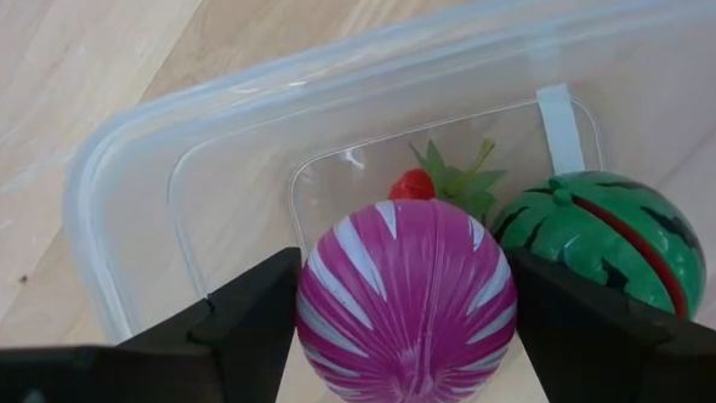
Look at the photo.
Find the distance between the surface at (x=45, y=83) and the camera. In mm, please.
164mm
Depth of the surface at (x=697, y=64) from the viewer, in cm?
14.4cm
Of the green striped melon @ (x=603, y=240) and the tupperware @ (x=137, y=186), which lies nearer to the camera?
the green striped melon
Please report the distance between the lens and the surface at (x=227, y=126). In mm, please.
162mm
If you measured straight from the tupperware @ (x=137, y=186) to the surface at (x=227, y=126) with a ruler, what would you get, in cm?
4.8cm
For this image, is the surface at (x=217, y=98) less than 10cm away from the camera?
no
